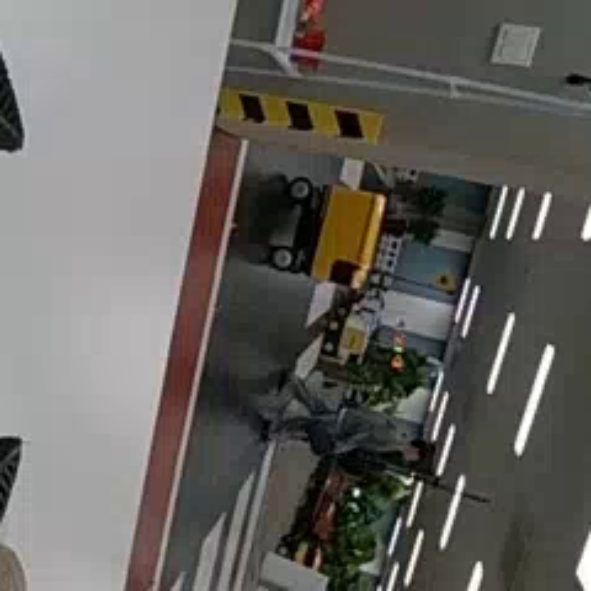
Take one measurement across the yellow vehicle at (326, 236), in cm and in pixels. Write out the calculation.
Actual size ~ 71.9 cm
Endpoints: (317, 279), (339, 185)
Apparent size = sqrt((339 - 317)**2 + (279 - 185)**2) = 97 px
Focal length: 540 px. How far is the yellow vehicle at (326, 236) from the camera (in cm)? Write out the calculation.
Depth = focal length * actual size / apparent size = 540 * 71.9 / 97 = 400.3 cm
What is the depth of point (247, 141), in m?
3.089
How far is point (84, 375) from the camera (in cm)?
40.5
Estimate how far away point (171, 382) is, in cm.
289.1
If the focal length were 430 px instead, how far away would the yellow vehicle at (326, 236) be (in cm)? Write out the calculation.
Depth = focal length * actual size / apparent size = 430 * 71.9 / 97 = 318.7 cm
